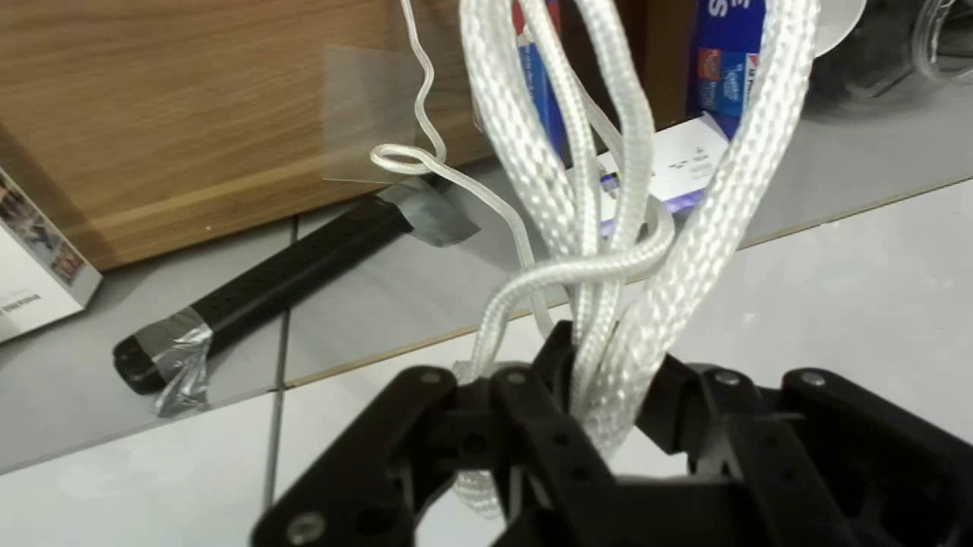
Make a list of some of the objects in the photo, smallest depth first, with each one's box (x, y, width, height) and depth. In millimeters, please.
1. blue box: [694, 0, 71, 137], 394 mm
2. white box: [598, 113, 131, 125], 428 mm
3. white box: [0, 168, 101, 175], 506 mm
4. wooden board: [0, 0, 490, 270], 510 mm
5. clear plastic jar: [812, 0, 161, 106], 527 mm

